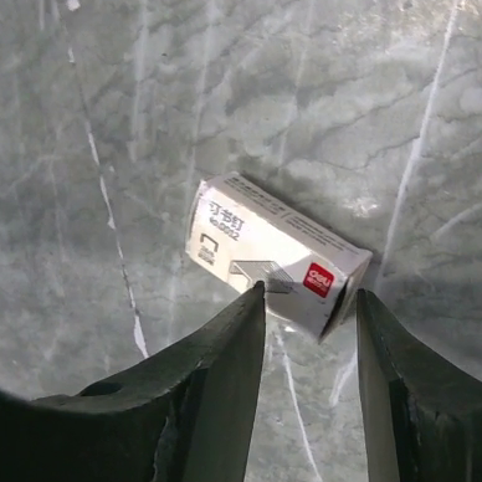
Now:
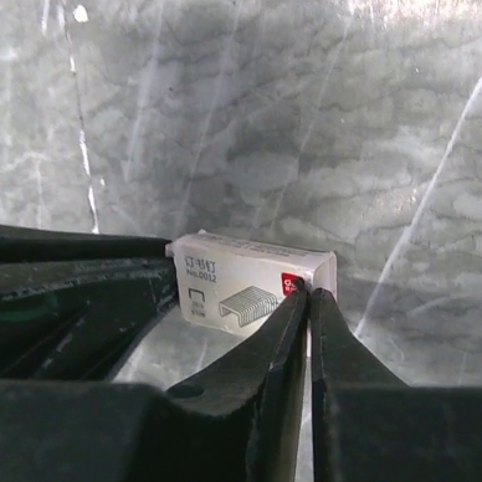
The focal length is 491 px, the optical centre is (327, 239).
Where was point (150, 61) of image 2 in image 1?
[142, 31]
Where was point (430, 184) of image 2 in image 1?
[433, 87]
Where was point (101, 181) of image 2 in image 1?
[110, 169]
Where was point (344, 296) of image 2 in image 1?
[363, 234]
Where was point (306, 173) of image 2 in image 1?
[305, 107]
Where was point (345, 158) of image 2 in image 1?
[342, 81]
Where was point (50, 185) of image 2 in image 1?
[64, 185]
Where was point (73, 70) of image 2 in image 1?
[72, 60]
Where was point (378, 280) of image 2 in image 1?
[394, 207]
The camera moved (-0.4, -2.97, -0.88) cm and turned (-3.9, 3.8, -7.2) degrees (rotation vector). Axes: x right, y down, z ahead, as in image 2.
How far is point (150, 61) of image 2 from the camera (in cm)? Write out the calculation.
In image 1: (142, 31)
Lens distortion: small
Without the rotation = (142, 31) rotated by (3.9, -3.8, 7.2) degrees = (129, -41)
Shift in y = -41 - 61 = -102 px
Pixels from centre = -41 - 239 = -280 px
Depth = (focal length * move down - pixels from centre * move ahead) / shift = (491 * (-2.97) - (-280) * (-0.88)) / (-102) = (-1458.27 - 246.4) / (-102) = -1704.67 / (-102) = 16.7 cm
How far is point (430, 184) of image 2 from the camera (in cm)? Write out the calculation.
In image 1: (433, 87)
Lens distortion: small
Without the rotation = (433, 87) rotated by (3.9, -3.8, 7.2) degrees = (422, 65)
Shift in y = 65 - 184 = -119 px
Pixels from centre = 65 - 239 = -174 px
Depth = (focal length * move down - pixels from centre * move ahead) / shift = (491 * (-2.97) - (-174) * (-0.88)) / (-119) = (-1458.27 - 153.12) / (-119) = -1611.39 / (-119) = 13.5 cm
